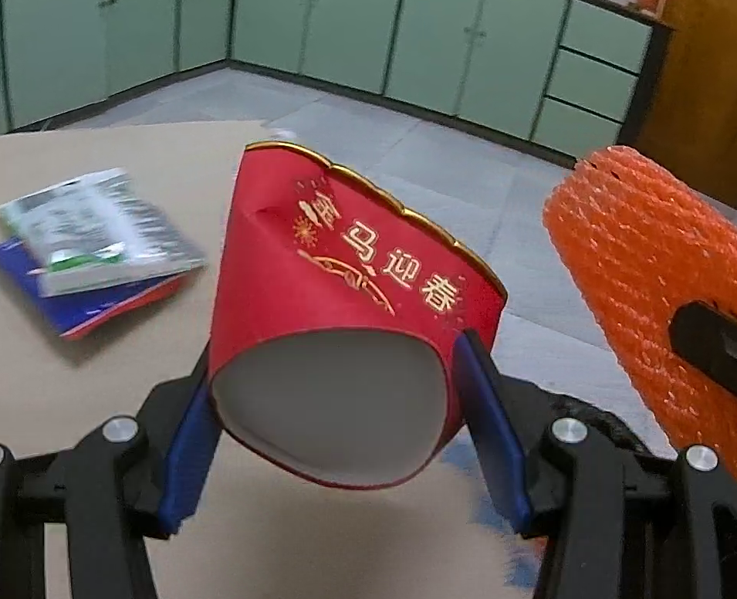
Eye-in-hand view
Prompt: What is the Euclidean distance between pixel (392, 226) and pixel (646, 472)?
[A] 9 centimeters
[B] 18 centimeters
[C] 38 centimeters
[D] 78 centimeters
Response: [A]

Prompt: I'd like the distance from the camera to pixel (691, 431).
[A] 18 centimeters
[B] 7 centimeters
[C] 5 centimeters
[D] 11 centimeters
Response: [D]

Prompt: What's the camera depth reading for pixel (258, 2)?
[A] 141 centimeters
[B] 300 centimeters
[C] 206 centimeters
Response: [C]

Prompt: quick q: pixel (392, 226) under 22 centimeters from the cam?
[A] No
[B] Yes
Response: [B]

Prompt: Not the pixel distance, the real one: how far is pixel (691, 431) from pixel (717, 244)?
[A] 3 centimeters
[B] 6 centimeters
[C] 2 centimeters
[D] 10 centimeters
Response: [B]

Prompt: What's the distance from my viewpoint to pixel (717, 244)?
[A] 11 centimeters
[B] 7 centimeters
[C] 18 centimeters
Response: [A]

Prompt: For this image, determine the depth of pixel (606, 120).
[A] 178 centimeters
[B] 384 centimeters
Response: [A]

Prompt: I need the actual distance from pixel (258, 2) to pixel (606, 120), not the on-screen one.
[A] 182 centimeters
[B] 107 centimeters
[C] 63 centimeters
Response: [A]

